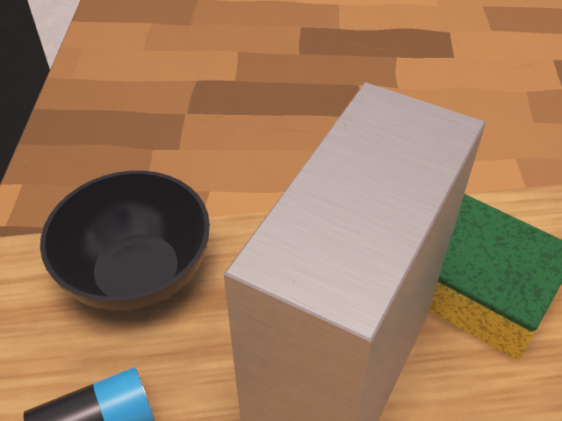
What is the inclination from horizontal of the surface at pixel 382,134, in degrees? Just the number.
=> 0
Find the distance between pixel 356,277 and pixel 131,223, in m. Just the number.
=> 0.254
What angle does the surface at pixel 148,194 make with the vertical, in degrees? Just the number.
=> 22
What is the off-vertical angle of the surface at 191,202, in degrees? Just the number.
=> 13
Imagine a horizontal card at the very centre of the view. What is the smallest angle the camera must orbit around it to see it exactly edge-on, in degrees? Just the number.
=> 49
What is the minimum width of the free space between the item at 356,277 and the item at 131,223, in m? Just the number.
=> 0.072
